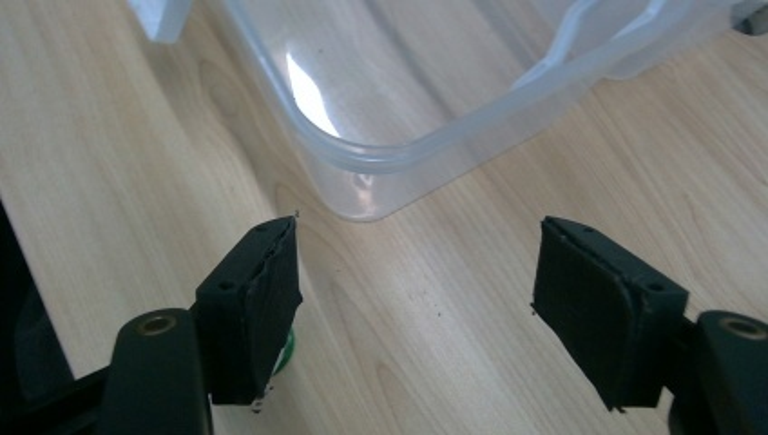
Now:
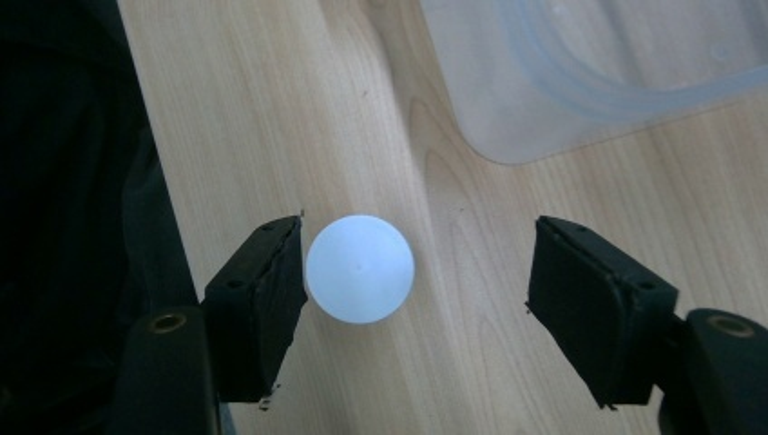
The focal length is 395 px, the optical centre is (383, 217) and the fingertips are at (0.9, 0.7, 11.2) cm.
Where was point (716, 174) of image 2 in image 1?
[543, 190]
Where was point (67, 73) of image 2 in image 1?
out of view
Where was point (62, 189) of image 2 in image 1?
out of view
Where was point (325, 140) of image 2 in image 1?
[202, 237]
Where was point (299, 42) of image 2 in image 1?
[165, 158]
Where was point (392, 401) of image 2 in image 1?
out of view
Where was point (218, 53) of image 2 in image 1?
[89, 182]
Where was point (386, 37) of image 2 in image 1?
[243, 138]
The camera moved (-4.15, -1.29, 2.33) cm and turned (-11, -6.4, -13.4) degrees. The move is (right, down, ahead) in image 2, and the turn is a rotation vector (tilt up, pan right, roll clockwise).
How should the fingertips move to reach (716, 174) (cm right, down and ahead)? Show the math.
Match in image 1: (543, 190)
Lens distortion: small
Corrected for the turn = (543, 190) rotated by (11, 6.4, 13.4) degrees = (613, 156)
Parallax in x = 613 - 716 = -103 px
Pixels from centre = 613 - 383 = 230 px
Depth = (focal length * move right - pixels from centre * move ahead) / parallax = (395 * (-4.15) - 230 * 2.33) / (-103) = (-1639.25 - 535.9) / (-103) = -2175.15 / (-103) = 21.1 cm
Right of the camera: about 18.0 cm
Down from the camera: about -2.3 cm
From the fingertips = (right, down, depth) - fingertips = (18.0, -2.3, 21.1) - (0.9, 0.7, 11.2) = (17.1, -3.0, 9.9) cm
Between the fingers? no
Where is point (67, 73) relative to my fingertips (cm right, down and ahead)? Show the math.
Match in image 1: out of view, so can't triangulate
Estimated depth: about 24.2 cm
Right of the camera: about -19.5 cm
Down from the camera: about -8.9 cm
From the fingertips = (right, down, depth) - fingertips = (-19.5, -8.9, 24.2) - (0.9, 0.7, 11.2) = (-20.4, -9.6, 13.0) cm
Between the fingers? no
